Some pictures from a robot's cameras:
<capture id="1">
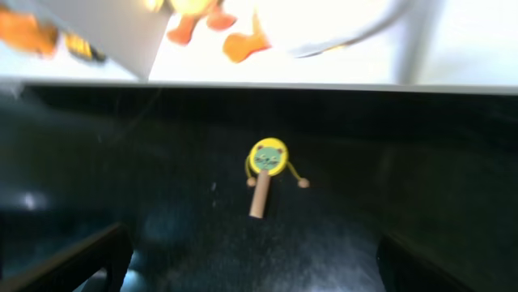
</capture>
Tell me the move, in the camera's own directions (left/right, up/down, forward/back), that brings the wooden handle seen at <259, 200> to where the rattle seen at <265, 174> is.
0.8cm right, then 3.2cm up, then 0.8cm forward
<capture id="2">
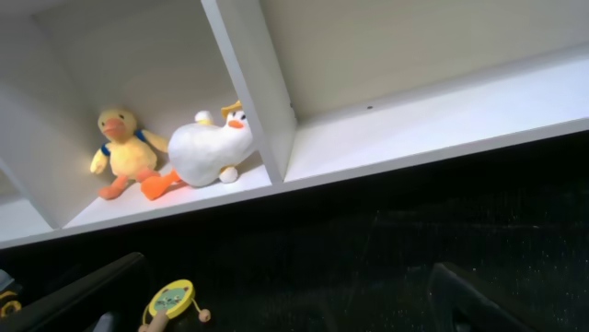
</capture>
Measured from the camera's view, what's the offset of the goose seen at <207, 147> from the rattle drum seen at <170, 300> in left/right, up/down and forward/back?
2.6cm right, then 17.0cm up, then 4.9cm forward
